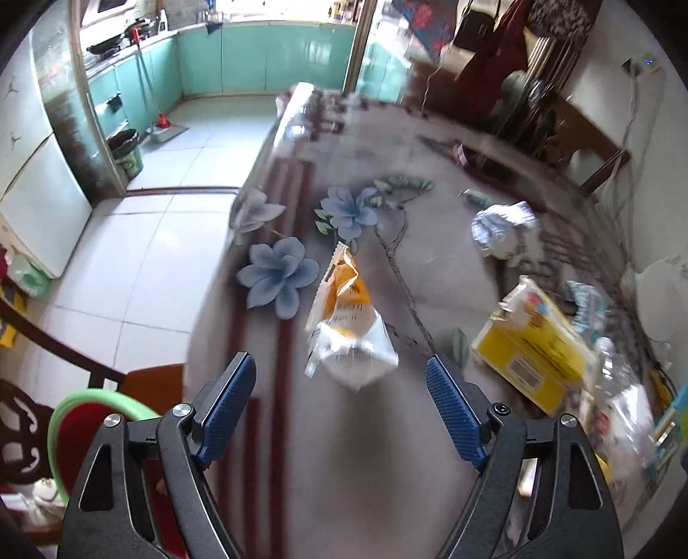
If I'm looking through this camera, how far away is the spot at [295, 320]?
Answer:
approximately 17.6 cm
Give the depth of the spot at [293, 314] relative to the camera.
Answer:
approximately 17.8 cm
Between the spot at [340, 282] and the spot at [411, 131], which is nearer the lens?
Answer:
the spot at [340, 282]
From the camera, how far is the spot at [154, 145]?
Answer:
approximately 133.8 cm
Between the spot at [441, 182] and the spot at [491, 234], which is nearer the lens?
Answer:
the spot at [491, 234]
